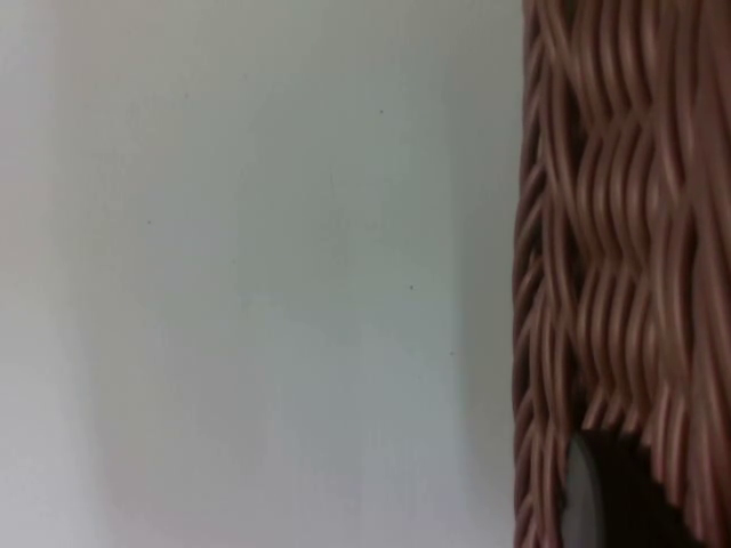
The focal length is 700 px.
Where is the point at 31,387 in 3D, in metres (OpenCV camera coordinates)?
(-0.102, 0.031, 0.214)

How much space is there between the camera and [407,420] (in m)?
0.272

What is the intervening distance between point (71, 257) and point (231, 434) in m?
0.078

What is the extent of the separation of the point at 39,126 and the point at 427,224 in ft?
0.444

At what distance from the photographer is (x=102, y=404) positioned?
22.3cm

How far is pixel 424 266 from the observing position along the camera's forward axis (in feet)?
0.878

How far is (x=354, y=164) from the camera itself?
9.95 inches

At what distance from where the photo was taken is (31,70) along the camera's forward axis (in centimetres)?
20.6

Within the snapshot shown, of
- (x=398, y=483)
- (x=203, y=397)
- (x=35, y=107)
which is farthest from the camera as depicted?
(x=398, y=483)

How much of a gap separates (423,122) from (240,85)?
0.070 metres

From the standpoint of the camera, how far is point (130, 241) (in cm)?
22.2

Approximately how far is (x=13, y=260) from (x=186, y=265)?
5.0 centimetres

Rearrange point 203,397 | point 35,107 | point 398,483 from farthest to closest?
point 398,483 → point 203,397 → point 35,107

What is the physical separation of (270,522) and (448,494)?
74 mm

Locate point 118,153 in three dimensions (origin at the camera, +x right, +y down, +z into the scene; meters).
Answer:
(-0.078, -0.041, 0.218)

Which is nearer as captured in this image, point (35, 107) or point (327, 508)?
point (35, 107)

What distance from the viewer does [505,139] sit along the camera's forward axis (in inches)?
11.00

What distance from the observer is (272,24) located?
0.773 ft

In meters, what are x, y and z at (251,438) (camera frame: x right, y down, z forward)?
(-0.041, 0.053, 0.245)

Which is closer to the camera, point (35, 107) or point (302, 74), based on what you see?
point (35, 107)

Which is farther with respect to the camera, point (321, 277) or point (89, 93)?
point (321, 277)

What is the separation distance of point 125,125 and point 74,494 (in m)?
0.117

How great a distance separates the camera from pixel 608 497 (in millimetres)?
118
